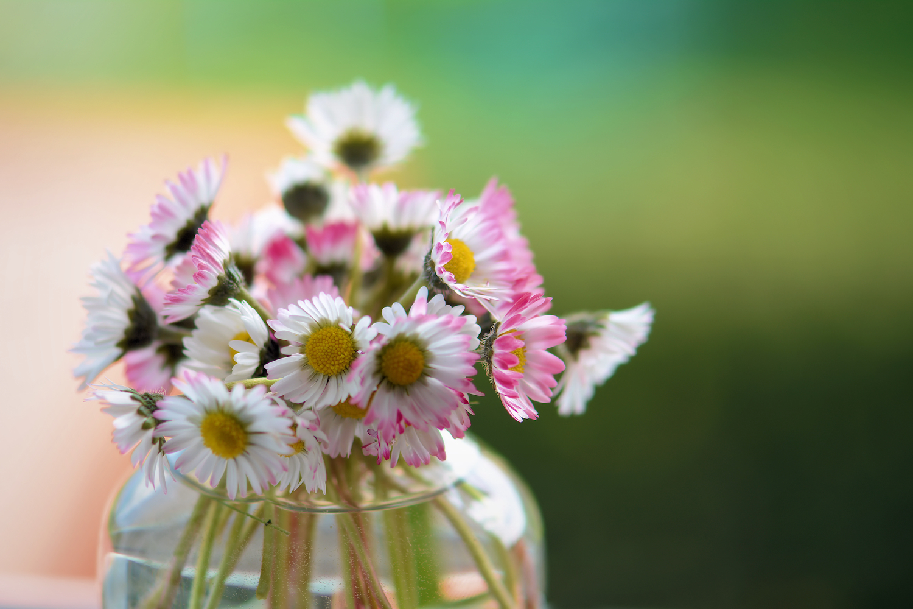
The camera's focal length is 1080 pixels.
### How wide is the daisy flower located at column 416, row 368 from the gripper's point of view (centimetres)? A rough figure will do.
2 centimetres

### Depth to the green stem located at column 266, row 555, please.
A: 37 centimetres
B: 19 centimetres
B

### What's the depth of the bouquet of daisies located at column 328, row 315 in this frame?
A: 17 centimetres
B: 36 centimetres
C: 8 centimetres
A

